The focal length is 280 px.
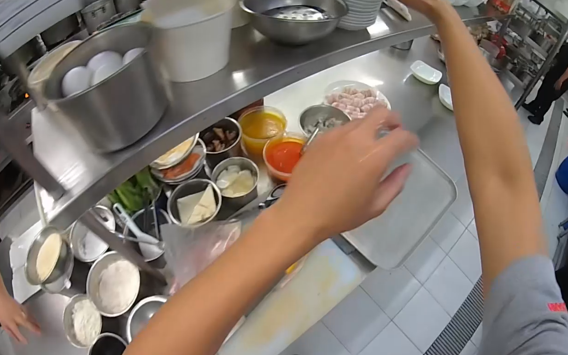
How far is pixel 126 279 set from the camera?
607mm

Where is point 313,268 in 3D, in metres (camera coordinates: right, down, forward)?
(0.071, 0.221, 0.662)

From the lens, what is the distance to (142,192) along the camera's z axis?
61.9 centimetres

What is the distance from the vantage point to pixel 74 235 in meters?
0.606

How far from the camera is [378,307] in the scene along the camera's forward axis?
4.578 ft

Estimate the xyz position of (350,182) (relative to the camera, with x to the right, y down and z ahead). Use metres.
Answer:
(0.051, 0.003, 0.215)

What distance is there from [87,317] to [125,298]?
120 mm

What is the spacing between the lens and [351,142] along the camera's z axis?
22.8 cm

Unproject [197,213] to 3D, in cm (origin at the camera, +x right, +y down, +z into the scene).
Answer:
(-20.9, 8.1, 65.5)

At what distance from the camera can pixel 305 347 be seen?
1.275m

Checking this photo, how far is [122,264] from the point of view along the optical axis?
0.612 meters

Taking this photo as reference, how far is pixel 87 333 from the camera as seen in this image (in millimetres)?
488

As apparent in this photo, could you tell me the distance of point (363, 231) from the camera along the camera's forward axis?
27.58 inches
